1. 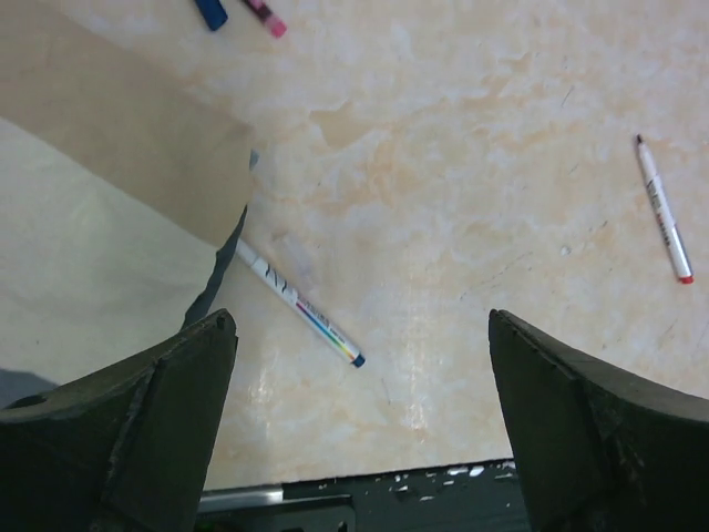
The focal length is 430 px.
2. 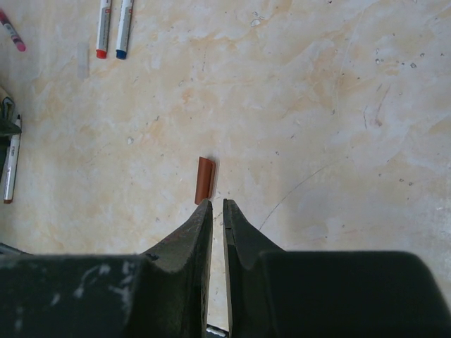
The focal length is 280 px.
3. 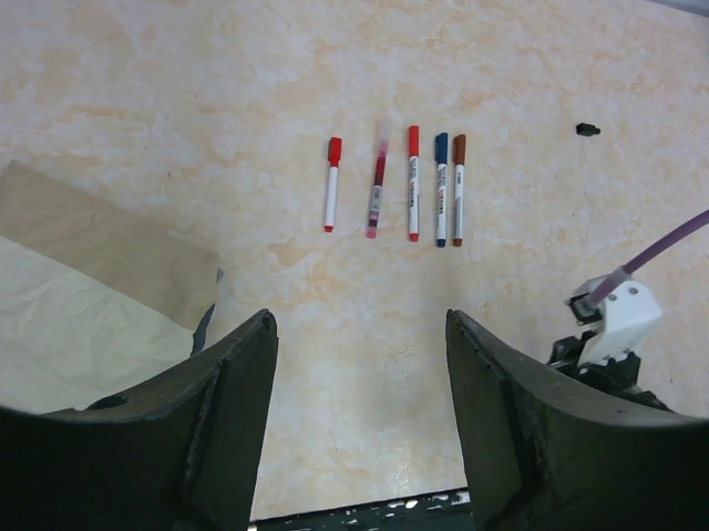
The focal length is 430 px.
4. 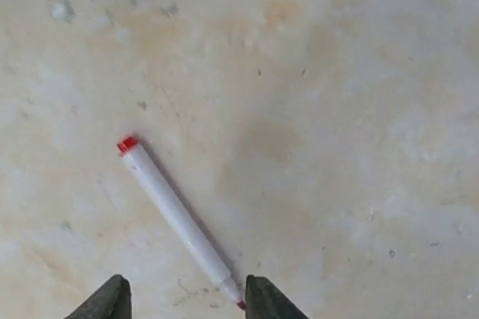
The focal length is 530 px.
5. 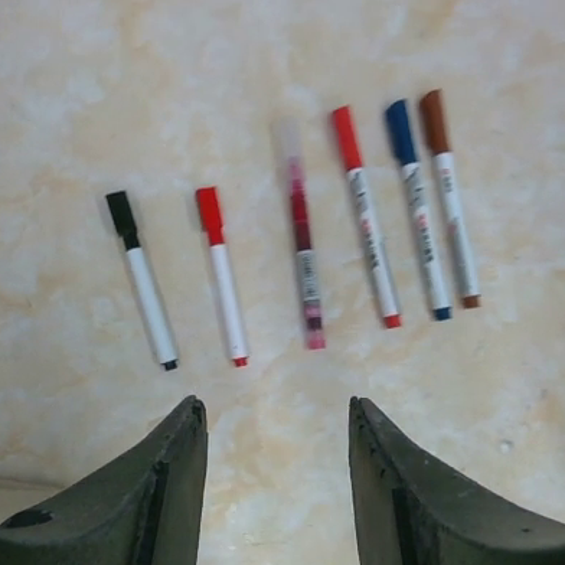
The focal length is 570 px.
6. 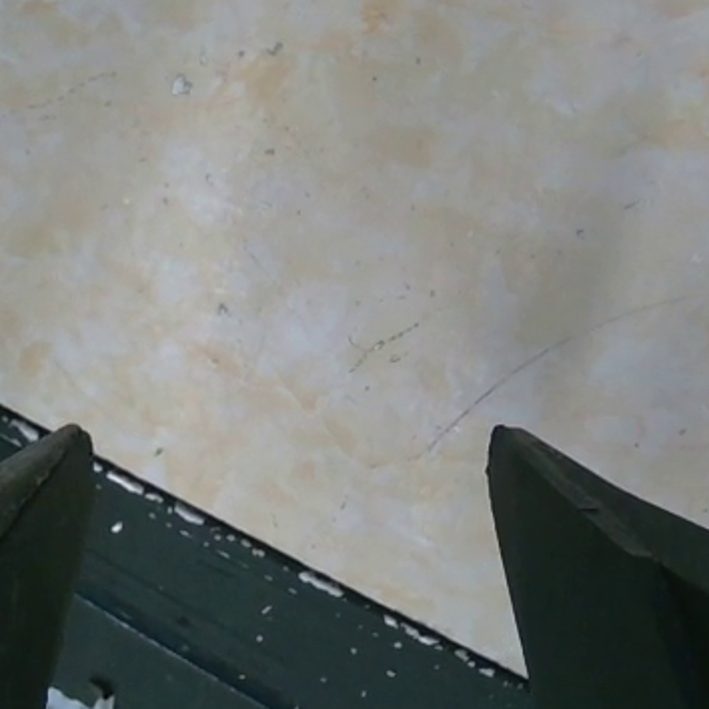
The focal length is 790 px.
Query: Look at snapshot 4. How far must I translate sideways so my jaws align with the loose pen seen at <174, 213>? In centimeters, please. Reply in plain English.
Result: About 0.8 centimeters to the left, I think.
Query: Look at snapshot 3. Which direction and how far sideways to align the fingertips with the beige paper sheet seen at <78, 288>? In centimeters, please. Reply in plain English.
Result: Looks like 22.7 centimeters to the left.
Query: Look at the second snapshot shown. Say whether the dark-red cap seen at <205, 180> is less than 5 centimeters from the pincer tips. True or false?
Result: False
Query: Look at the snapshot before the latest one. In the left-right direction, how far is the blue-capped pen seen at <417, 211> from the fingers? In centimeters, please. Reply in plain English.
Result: Roughly 8.4 centimeters to the right.
